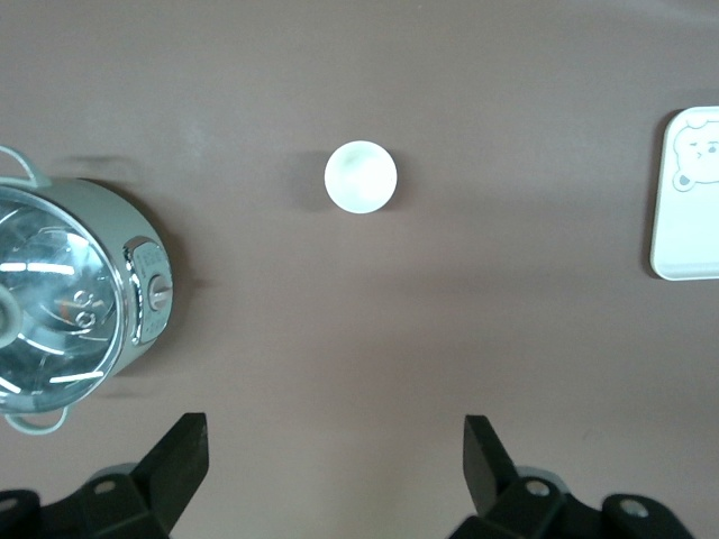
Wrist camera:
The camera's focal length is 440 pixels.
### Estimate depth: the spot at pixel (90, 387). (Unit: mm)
~455 mm.

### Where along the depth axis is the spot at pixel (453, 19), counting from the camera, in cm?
~51.4 cm.

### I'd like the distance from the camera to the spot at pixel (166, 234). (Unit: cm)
~55.7 cm.

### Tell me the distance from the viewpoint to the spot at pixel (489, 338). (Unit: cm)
~60.4 cm.

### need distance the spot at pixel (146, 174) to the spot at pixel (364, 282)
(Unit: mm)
~307 mm.

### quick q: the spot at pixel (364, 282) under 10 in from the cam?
No.

